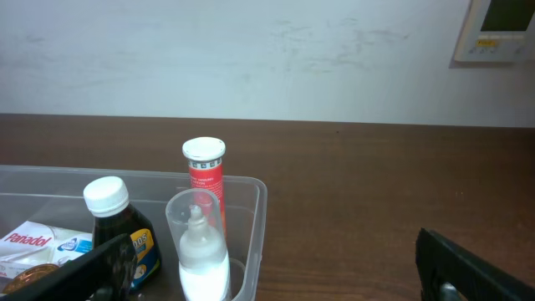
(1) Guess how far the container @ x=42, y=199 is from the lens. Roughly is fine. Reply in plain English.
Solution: About 30 centimetres.
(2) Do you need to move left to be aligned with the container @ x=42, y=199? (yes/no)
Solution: Yes.
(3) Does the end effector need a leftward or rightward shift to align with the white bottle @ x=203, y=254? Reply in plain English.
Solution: Easy: left.
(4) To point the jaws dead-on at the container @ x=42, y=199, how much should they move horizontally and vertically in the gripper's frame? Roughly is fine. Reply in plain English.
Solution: It's 25 centimetres left and 10 centimetres down.
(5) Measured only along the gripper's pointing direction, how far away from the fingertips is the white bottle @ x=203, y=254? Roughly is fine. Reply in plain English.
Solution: It's 5 centimetres.
